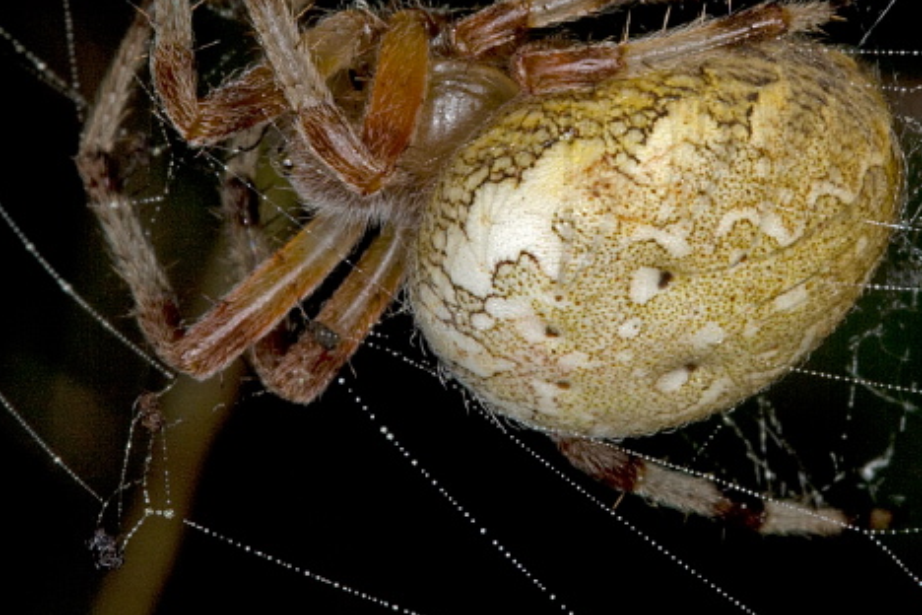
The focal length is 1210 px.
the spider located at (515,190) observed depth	1.3 inches
